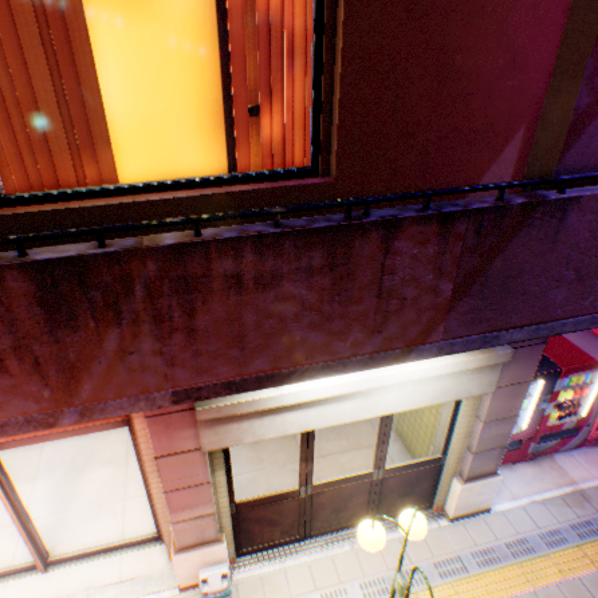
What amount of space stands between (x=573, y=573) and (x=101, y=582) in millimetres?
6403

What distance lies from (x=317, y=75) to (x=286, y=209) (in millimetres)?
1665

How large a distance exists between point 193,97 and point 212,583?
18.0 feet

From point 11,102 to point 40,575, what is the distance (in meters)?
6.17

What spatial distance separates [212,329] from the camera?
8.81 feet

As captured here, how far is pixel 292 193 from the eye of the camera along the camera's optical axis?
3796 mm

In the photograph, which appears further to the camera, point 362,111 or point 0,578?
point 0,578

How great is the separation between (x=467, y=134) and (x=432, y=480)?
4.83m

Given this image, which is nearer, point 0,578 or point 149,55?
point 149,55

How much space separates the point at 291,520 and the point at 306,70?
557 centimetres

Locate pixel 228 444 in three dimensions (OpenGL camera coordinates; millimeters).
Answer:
(-769, -1547, -4567)

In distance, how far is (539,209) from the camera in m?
2.96

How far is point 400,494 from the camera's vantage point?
254 inches

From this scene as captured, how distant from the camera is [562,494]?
23.7 feet

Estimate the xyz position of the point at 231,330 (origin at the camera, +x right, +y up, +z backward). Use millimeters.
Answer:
(-445, -200, -2732)

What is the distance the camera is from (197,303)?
2559mm

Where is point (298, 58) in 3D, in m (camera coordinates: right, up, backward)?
(-0.02, 2.03, -3.57)

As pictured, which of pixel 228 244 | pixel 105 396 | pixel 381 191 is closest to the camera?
pixel 228 244

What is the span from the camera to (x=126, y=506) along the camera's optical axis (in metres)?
6.71

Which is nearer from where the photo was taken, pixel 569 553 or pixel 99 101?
pixel 99 101

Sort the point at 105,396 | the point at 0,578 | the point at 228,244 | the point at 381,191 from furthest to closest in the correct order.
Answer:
1. the point at 0,578
2. the point at 381,191
3. the point at 105,396
4. the point at 228,244

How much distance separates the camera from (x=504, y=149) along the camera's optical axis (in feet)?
13.8

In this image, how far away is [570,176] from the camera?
296 centimetres
